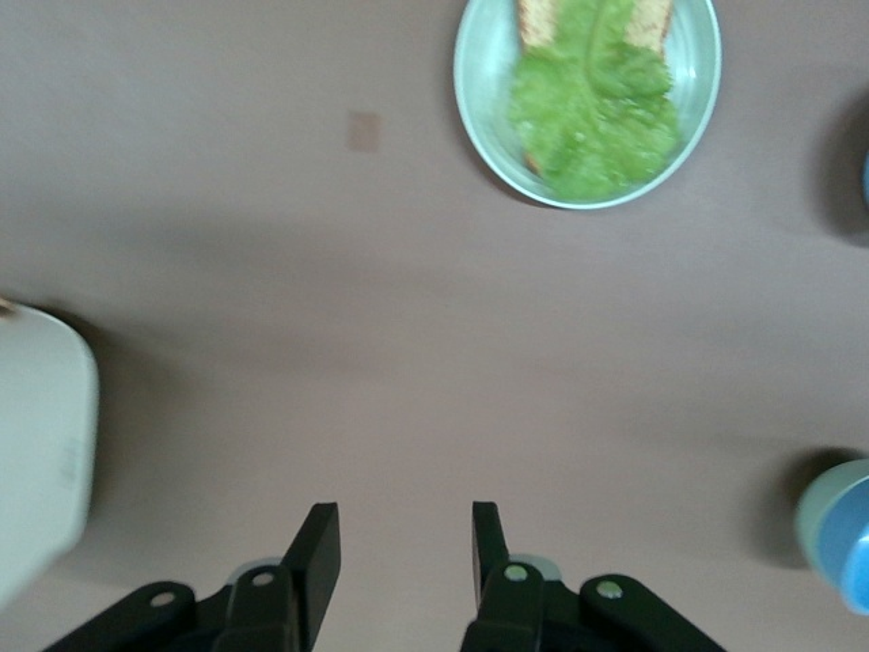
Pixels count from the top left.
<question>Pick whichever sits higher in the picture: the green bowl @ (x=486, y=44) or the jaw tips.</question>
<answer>In the picture, the green bowl @ (x=486, y=44) appears higher than the jaw tips.</answer>
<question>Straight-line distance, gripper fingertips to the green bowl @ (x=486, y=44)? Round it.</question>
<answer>The gap is 36 cm.</answer>
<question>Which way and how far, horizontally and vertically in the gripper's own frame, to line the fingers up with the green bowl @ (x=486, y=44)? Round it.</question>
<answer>Shift 5 cm right and 26 cm up.</answer>
